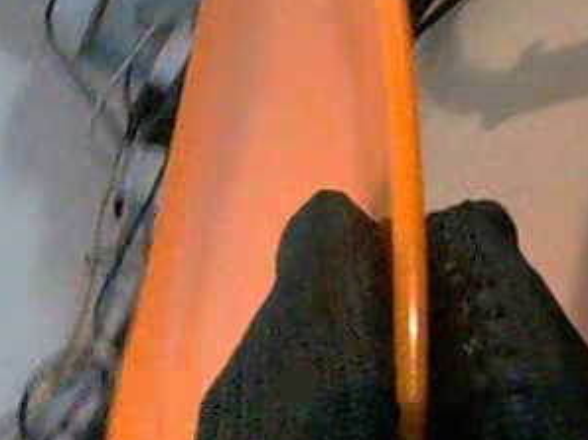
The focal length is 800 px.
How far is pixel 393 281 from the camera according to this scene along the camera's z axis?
0.079m

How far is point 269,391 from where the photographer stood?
6.6 cm

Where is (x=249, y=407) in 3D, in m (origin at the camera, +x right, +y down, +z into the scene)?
(-0.004, 0.015, 0.066)

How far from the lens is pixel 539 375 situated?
0.209 ft

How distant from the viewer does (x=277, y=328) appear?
7.1 centimetres

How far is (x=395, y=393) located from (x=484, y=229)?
2.2 cm

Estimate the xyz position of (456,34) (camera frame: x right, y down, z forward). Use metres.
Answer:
(0.088, -0.100, 0.416)

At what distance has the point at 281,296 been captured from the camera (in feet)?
0.250

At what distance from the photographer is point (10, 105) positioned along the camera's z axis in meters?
0.770

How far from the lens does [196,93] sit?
0.813 ft

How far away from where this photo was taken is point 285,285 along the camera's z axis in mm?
77

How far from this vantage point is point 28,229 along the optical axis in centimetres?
75.0

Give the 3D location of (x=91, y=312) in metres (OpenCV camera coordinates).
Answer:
(-0.187, 0.085, 0.750)
